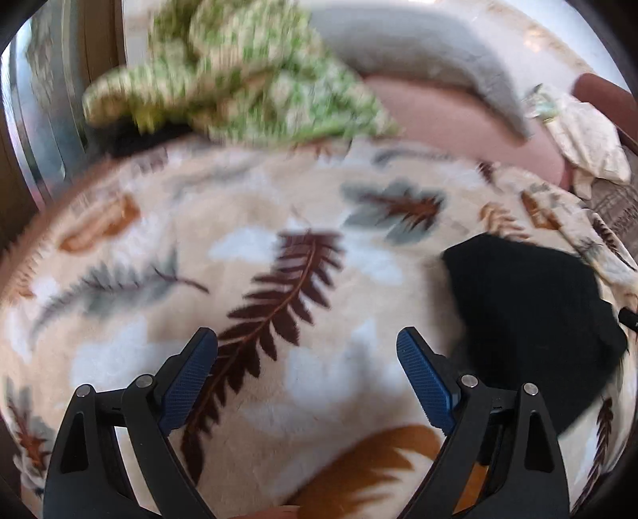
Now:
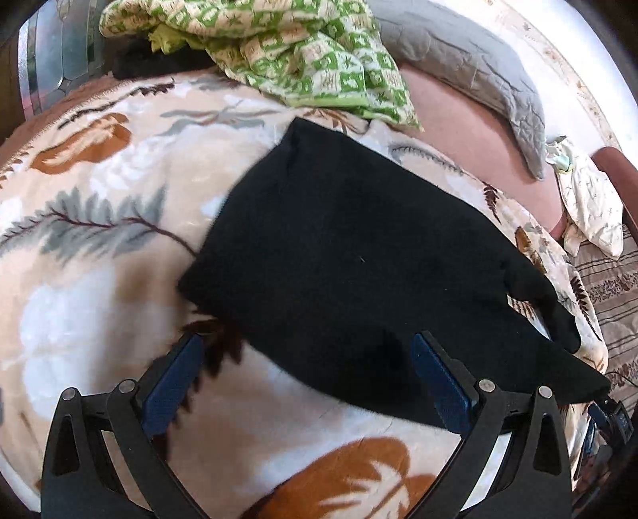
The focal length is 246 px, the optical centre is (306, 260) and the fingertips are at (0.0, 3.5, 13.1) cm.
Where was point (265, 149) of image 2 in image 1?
[255, 194]
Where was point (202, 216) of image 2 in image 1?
[211, 261]
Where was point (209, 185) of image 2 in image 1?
[211, 235]
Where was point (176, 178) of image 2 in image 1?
[183, 236]
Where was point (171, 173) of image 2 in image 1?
[178, 233]
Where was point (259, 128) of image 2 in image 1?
[244, 181]
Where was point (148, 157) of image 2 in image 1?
[159, 224]
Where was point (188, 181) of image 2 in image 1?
[193, 236]
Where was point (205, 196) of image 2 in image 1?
[210, 245]
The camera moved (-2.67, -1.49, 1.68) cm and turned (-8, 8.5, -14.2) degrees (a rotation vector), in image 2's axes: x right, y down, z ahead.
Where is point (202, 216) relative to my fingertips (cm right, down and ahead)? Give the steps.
Same point in image 1: (211, 261)
Lens distortion: small
With the camera's turn undone = (211, 261) rotated by (8, -8.5, 14.2) degrees = (172, 195)
Shift in x = 172 − 202 = -30 px
Pixels from centre = 172 − 306 = -134 px
Depth = (focal length × move right − pixels from centre × move ahead) ÷ shift = (246 × (-2.67) − (-134) × 1.68) ÷ (-30) = (-656.82 − (-225.12)) ÷ (-30) = -431.7 ÷ (-30) = 14.4 cm
Right of the camera ≈ -6.6 cm
Down from the camera ≈ -2.8 cm
From the fingertips = (right, down, depth) − fingertips = (-6.6, -2.8, 14.4) − (0.0, 3.5, 13.1) = (-6.6, -6.3, 1.3) cm
Between the fingers? no
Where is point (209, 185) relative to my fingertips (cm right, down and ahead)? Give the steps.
Same point in image 1: (211, 235)
Lens distortion: small
With the camera's turn undone = (211, 235) rotated by (8, -8.5, 14.2) degrees = (177, 167)
Shift in x = 177 − 209 = -32 px
Pixels from centre = 177 − 306 = -129 px
Depth = (focal length × move right − pixels from centre × move ahead) ÷ shift = (246 × (-2.67) − (-129) × 1.68) ÷ (-32) = (-656.82 − (-216.72)) ÷ (-32) = -440.1 ÷ (-32) = 13.8 cm
Right of the camera ≈ -6.0 cm
Down from the camera ≈ -4.6 cm
From the fingertips = (right, down, depth) − fingertips = (-6.0, -4.6, 13.8) − (0.0, 3.5, 13.1) = (-6.0, -8.1, 0.7) cm
Between the fingers? no
